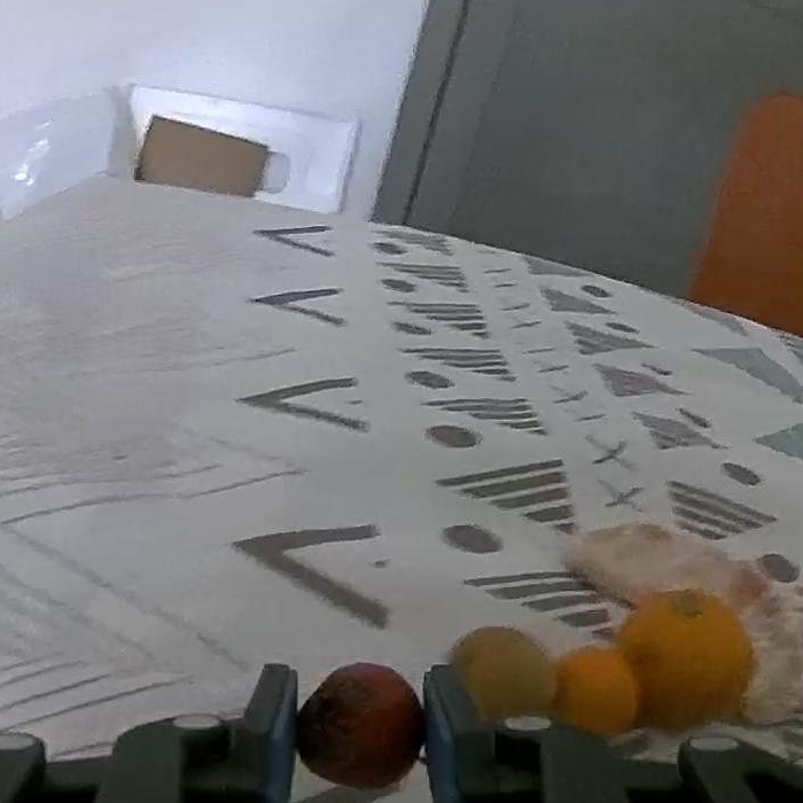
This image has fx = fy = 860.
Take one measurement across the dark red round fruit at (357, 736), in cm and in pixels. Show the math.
True size ≈ 2.1 cm
Endpoints: (349, 787), (371, 663)
Apparent size = sqrt((371 - 349)^2 + (787 - 663)^2) = 126 px
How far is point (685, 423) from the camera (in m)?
0.36
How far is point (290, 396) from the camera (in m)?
0.31
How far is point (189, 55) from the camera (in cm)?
150.2
